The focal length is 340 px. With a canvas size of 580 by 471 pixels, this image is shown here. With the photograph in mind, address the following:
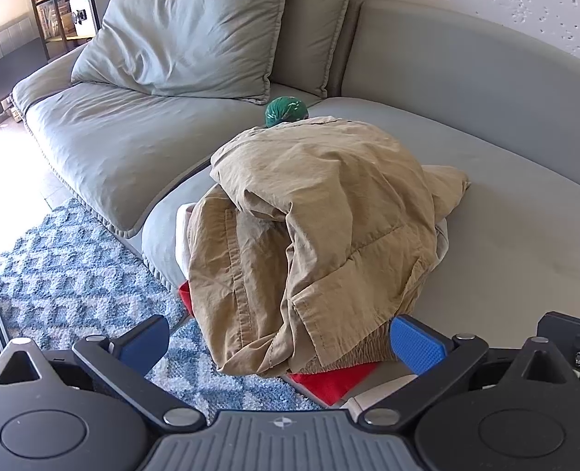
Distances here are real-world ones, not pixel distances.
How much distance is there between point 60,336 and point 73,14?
6.264ft

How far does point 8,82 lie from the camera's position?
5.714 feet

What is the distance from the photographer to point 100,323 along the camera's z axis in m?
0.765

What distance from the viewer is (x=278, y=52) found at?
795 millimetres

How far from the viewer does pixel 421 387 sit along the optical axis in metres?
0.070

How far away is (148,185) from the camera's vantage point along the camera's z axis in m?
0.580

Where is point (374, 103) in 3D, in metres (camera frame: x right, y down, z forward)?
(0.199, -0.310, 0.752)

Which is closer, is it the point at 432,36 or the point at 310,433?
the point at 310,433

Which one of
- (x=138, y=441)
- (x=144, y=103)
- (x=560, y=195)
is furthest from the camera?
(x=144, y=103)

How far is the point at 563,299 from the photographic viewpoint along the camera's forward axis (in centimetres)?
33.6

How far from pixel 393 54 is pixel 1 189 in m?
1.791

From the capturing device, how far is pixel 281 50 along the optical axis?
79.4 cm

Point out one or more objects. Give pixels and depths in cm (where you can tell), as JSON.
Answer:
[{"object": "grey sofa seat", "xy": [533, 244], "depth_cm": 40.7}, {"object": "blue patterned rug", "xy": [73, 280], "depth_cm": 86.2}, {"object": "red cloth", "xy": [331, 381], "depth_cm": 29.8}, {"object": "crumpled tan garment", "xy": [317, 234]}]

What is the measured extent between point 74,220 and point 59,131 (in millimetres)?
391

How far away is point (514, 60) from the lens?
560 mm

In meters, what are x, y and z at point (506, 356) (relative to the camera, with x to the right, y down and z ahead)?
(0.063, 0.035, 0.081)

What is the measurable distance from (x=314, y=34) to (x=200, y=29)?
0.294 metres

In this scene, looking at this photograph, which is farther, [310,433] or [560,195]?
[560,195]
